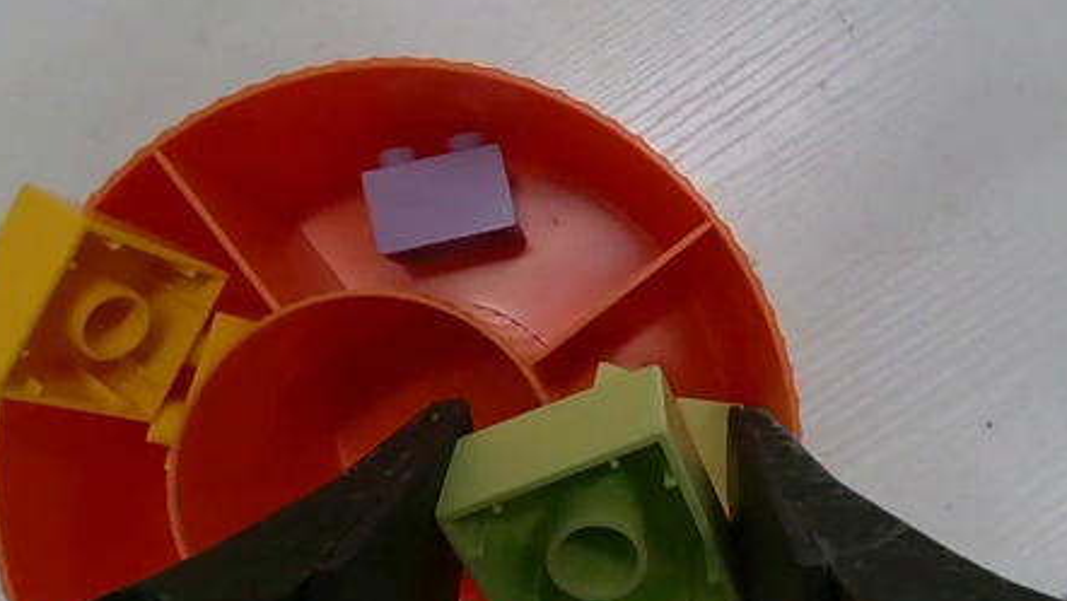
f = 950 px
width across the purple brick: 1.9 cm
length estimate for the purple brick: 3.1 cm
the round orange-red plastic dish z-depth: 20.2 cm
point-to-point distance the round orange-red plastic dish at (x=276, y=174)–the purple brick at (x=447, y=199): 3.6 cm
